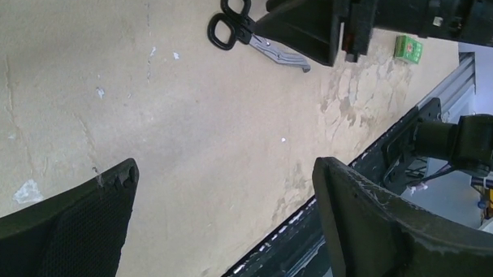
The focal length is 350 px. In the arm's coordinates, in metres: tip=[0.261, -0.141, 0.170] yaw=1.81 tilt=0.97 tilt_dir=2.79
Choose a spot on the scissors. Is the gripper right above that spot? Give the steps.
Scissors: at (239, 22)
Spot straight below the gripper: (108, 125)
Error right in the image ~ 0.126 m
Error up in the image ~ 0.092 m
Image right, in the arm's axes = (cos(yaw), sin(yaw)) = (cos(1.81), sin(1.81)) = (-0.237, 0.972)
Image up, in the arm's axes = (-sin(yaw), cos(yaw)) = (-0.972, -0.237)
Move = error right * image right + error up * image up = 0.126 * (-0.237, 0.972) + 0.092 * (-0.972, -0.237) = (-0.119, 0.101) m
Target = tip + move = (0.261, -0.141) + (-0.119, 0.101) = (0.142, -0.040) m
Distance to move = sqrt((-0.119)**2 + 0.101**2) = 0.156 m
Lined up (within 0.02 m)? 0.156 >= 0.02, so no
